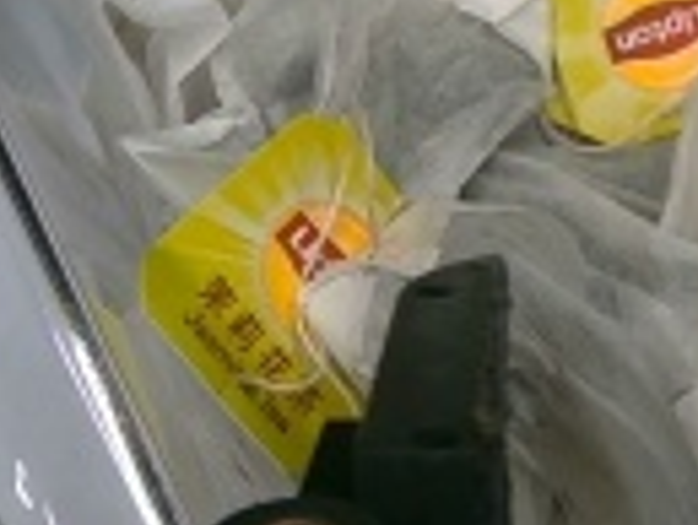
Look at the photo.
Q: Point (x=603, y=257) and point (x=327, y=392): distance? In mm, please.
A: 38 mm.
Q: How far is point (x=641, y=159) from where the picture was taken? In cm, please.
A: 14 cm.
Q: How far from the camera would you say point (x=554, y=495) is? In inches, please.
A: 5 in.
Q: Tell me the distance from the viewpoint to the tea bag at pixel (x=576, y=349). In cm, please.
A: 11 cm.
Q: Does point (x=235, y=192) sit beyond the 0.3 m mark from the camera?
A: No.
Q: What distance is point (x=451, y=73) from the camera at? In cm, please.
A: 14 cm.
